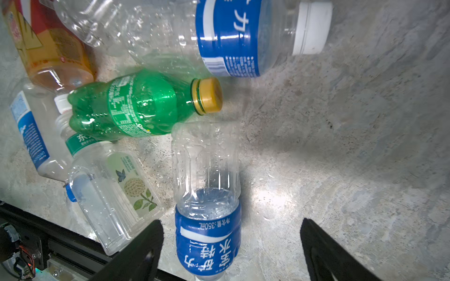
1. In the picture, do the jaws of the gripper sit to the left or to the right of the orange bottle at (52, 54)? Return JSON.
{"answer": "right"}
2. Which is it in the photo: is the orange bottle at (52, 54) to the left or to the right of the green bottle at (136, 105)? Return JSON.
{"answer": "left"}
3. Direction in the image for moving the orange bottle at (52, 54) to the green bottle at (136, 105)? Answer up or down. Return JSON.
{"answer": "down"}
